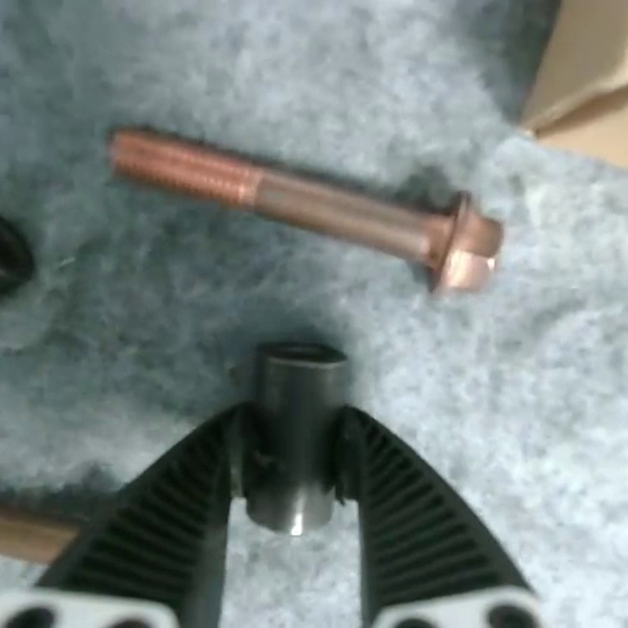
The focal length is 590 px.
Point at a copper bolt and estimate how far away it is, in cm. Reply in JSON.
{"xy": [305, 212], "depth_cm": 10.7}
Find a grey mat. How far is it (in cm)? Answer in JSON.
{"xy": [626, 393], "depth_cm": 11.8}
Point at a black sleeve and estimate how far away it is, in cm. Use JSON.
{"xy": [298, 377], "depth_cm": 10.4}
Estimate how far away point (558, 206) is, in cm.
11.3
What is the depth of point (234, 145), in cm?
11.2
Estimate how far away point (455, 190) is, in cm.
11.3
